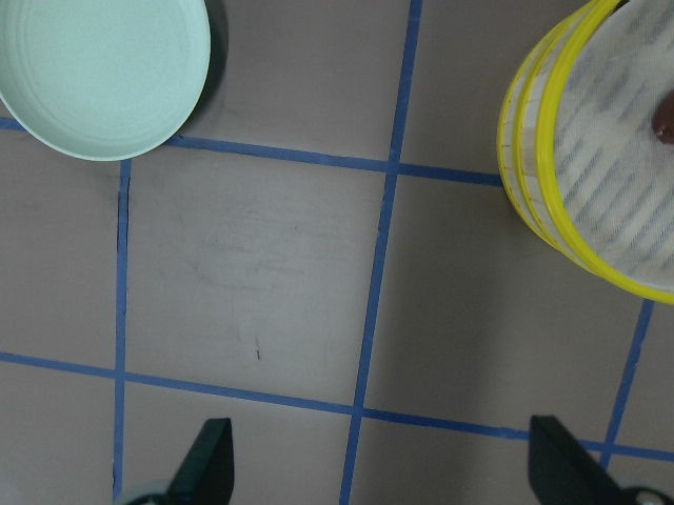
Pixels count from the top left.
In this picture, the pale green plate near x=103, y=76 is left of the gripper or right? left
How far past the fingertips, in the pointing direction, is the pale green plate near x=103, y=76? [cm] 28.8
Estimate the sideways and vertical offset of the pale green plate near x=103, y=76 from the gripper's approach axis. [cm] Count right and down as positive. [-22.0, -18.5]
